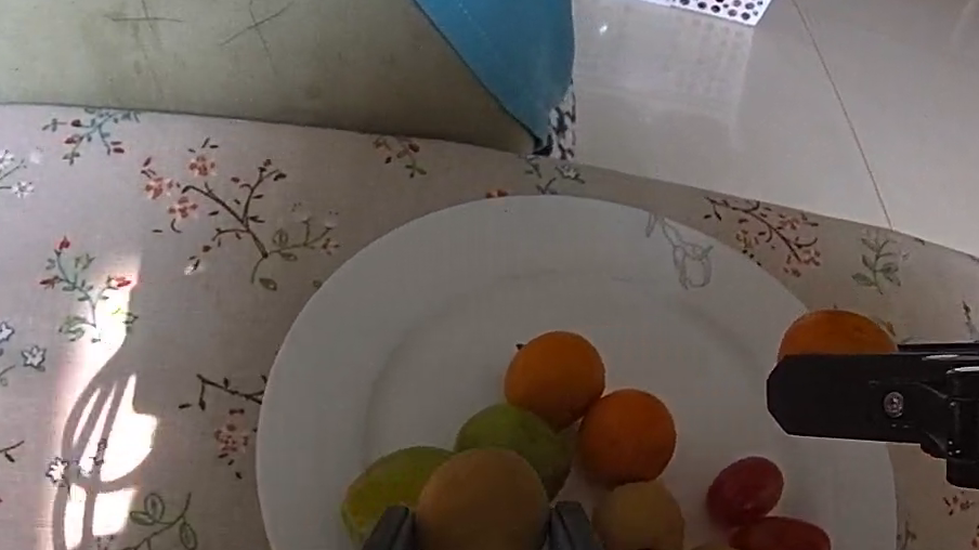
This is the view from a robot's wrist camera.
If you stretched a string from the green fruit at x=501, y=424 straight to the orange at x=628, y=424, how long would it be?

38 mm.

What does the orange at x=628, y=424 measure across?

29 mm.

